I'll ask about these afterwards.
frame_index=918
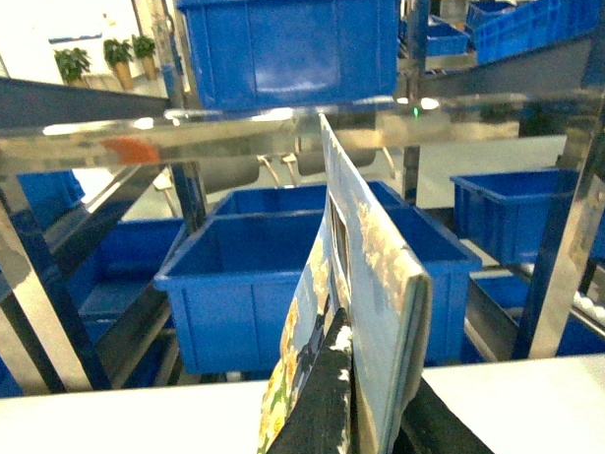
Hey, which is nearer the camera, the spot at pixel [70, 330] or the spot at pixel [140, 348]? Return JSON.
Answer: {"estimate": "spot at pixel [70, 330]"}
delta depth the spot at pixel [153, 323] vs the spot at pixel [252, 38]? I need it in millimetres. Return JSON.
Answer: {"estimate_mm": 203}
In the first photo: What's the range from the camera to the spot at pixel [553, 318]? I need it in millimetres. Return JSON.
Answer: {"estimate_mm": 497}
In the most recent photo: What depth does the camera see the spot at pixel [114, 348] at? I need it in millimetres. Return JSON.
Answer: {"estimate_mm": 682}
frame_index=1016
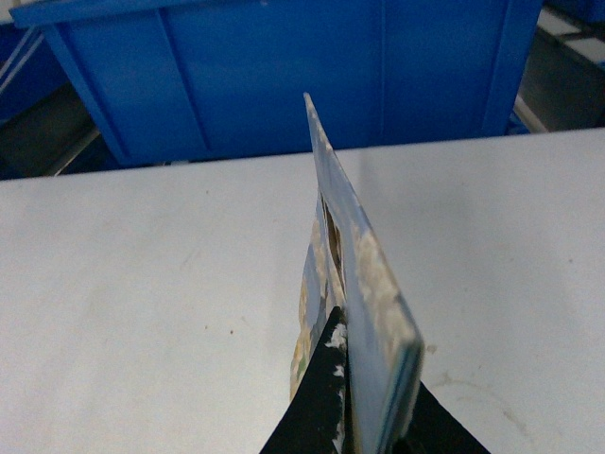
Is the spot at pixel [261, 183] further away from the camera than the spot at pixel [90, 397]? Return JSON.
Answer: {"estimate": true}
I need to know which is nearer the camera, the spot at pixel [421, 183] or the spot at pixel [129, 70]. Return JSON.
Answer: {"estimate": "spot at pixel [421, 183]"}
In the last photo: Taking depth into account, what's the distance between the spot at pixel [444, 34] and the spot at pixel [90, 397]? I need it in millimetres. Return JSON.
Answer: {"estimate_mm": 373}
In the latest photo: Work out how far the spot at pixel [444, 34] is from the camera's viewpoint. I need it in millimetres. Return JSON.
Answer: {"estimate_mm": 318}
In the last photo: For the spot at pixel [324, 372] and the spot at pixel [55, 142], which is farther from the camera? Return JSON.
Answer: {"estimate": "spot at pixel [55, 142]"}
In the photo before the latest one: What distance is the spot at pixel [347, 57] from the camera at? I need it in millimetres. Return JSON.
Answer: {"estimate_mm": 629}
